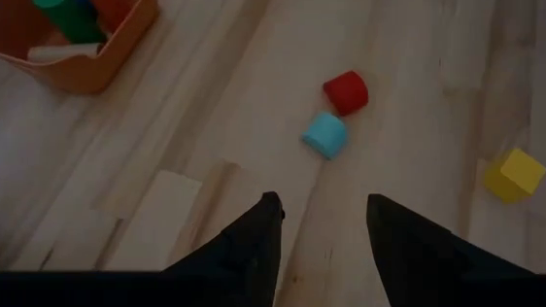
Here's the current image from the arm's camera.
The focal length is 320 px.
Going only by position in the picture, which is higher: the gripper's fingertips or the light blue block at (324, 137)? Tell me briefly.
The light blue block at (324, 137) is higher in the picture.
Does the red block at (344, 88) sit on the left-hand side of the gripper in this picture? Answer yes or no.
No.
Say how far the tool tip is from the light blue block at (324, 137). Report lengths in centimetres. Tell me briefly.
roughly 17 cm
